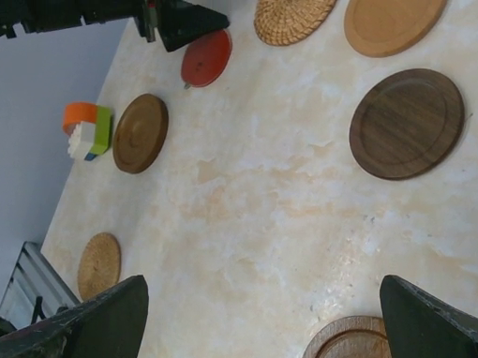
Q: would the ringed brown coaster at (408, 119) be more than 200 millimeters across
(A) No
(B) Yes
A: A
